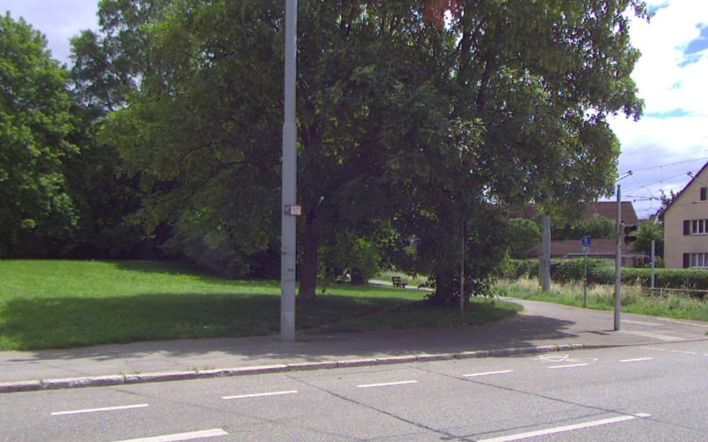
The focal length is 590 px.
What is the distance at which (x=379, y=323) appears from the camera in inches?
578

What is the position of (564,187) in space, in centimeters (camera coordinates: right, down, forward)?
(611, -91, 1764)

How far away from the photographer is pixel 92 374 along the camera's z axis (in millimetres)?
7807

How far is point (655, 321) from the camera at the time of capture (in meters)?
18.4

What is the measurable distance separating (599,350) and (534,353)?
173cm

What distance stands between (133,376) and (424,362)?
4887 mm

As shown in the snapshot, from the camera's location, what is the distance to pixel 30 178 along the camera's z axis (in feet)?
108

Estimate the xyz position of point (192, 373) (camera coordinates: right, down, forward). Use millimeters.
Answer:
(-2386, 2155, 8497)

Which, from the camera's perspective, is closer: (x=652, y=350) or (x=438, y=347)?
(x=438, y=347)

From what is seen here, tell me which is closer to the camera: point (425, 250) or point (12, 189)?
point (425, 250)

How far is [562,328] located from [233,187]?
10312mm

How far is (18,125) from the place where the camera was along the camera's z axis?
33.6m

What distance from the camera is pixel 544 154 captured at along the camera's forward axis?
14.6 metres

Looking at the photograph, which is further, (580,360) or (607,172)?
(607,172)

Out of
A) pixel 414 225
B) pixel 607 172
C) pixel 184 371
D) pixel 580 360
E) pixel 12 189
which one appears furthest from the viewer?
pixel 12 189

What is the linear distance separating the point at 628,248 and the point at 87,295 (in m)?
47.7

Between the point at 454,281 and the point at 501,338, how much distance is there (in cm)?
654

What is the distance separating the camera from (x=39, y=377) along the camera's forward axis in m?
7.47

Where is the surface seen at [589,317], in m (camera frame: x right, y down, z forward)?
(7.37, 2.93, 18.73)

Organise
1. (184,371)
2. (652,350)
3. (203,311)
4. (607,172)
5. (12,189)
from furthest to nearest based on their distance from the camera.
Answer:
(12,189) → (607,172) → (203,311) → (652,350) → (184,371)

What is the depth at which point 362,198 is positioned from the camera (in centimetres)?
1367

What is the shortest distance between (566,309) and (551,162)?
8494mm

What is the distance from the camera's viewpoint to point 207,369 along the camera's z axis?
870 centimetres
